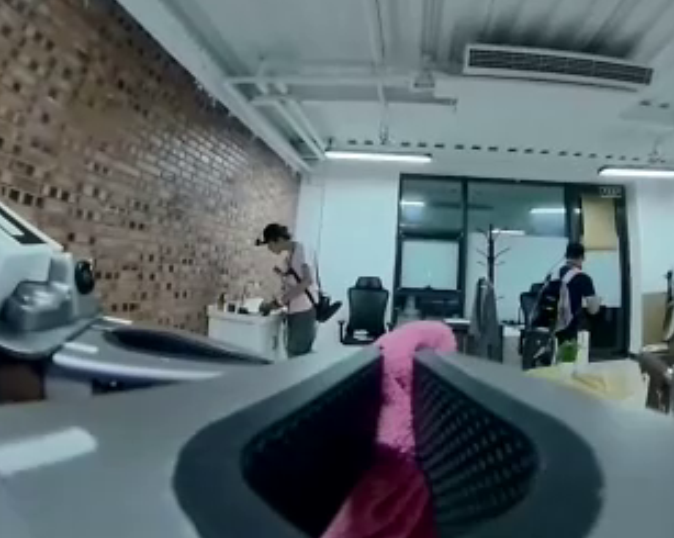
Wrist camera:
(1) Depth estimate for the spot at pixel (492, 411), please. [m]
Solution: 0.074 metres
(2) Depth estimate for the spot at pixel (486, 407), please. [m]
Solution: 0.076 metres
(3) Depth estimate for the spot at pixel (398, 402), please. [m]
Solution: 0.117 metres
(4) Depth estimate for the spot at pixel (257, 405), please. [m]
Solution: 0.078 metres
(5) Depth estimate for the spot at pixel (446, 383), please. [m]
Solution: 0.094 metres
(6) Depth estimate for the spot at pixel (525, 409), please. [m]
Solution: 0.072 metres
